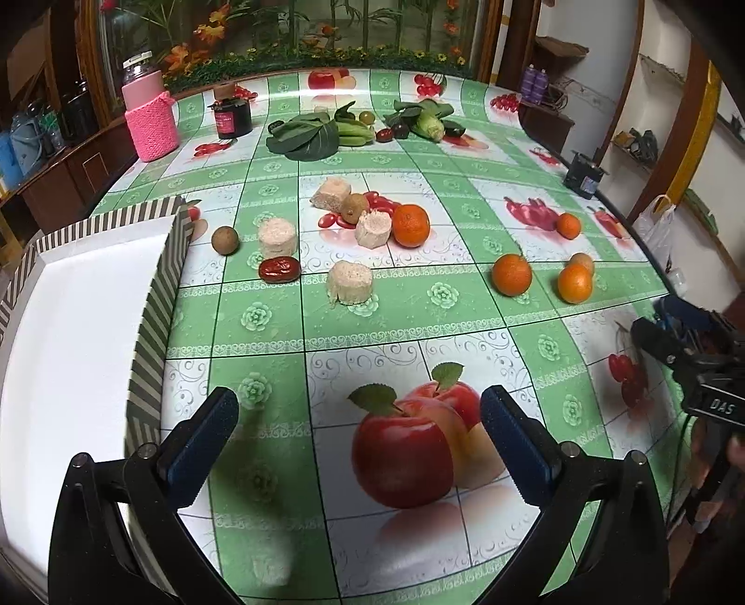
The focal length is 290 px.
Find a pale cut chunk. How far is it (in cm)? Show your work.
Location: (348, 280)
Opposite edges: (326, 281), (371, 283)
Span in the image = sqrt((371 - 326)**2 + (283 - 281)**2) = 45 px
Real span ~ 2.8 cm
Distance = focal length * real span / span in the image = 290 * 2.8 / 45 = 18.0 cm
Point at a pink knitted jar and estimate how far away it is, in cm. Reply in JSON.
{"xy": [151, 123], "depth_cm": 27.6}
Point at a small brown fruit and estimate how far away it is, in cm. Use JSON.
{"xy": [226, 236], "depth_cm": 19.2}
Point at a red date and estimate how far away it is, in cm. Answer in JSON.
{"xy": [280, 270], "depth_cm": 17.9}
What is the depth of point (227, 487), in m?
0.112
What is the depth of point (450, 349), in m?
0.168
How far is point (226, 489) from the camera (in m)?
0.112
